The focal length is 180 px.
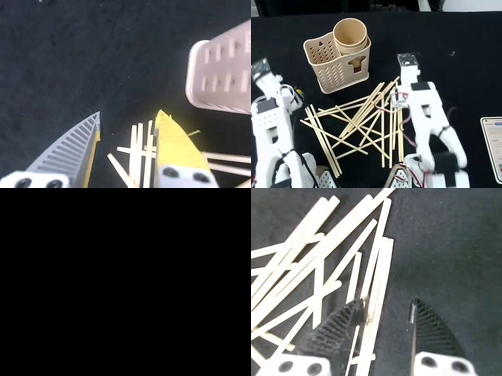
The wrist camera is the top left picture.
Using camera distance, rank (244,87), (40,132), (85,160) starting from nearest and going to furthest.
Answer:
(85,160) < (244,87) < (40,132)

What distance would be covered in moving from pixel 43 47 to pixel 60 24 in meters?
0.028

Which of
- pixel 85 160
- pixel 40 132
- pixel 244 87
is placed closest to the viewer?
pixel 85 160

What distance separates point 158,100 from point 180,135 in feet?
0.257

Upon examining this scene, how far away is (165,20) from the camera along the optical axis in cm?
18.3

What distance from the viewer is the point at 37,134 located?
0.550 ft

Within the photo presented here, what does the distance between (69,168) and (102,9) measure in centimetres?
15.0

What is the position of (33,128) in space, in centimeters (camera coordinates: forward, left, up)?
(16.7, 8.2, -3.5)

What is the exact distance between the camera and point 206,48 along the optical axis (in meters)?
0.164

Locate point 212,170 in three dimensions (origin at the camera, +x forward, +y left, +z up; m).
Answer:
(0.190, -0.097, -0.084)

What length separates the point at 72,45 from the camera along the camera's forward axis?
0.566 ft

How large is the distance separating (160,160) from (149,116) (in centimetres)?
9.7

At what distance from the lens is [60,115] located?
0.170 meters

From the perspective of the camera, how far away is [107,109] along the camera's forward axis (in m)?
0.176

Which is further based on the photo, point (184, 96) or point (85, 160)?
point (184, 96)

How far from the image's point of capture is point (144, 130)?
0.591ft

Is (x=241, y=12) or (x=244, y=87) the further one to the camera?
(x=241, y=12)

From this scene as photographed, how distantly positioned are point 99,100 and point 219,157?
5.56 inches

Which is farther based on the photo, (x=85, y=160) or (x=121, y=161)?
(x=121, y=161)

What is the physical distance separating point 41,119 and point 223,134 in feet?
0.608

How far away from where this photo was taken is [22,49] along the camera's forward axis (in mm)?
167

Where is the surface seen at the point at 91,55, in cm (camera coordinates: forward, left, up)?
(17.4, 2.8, 3.6)

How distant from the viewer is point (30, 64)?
0.550 feet
